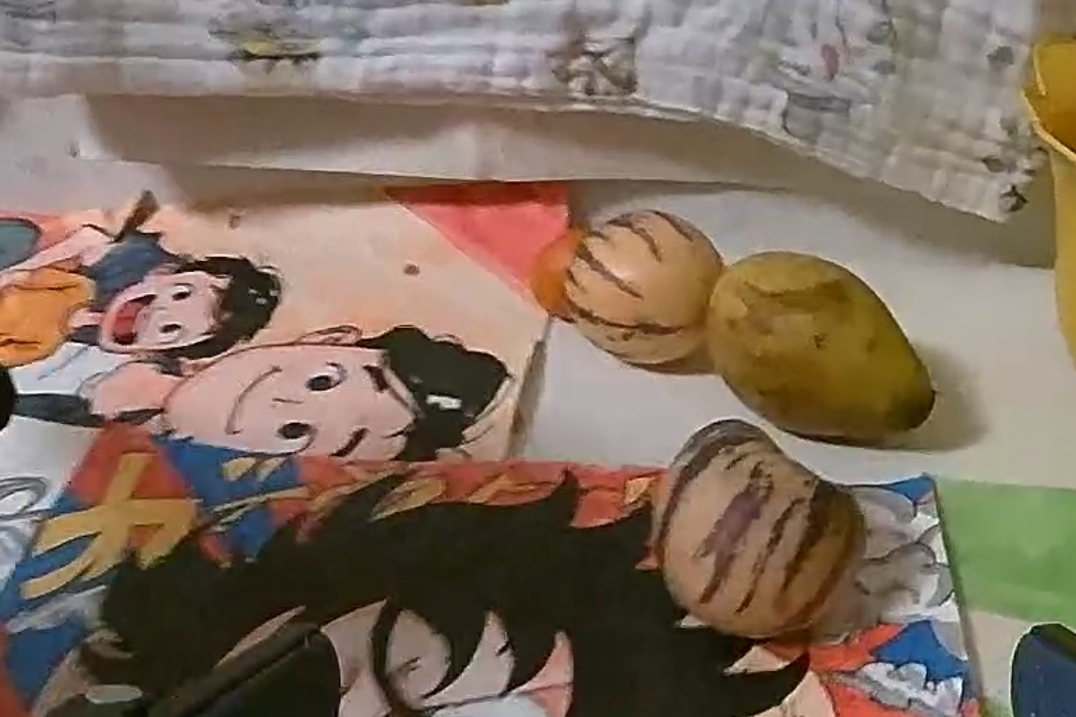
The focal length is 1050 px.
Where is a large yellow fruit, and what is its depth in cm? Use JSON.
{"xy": [805, 343], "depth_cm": 29.8}
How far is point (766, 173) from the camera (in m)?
0.409
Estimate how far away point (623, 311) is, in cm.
33.5
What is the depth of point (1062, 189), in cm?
29.4
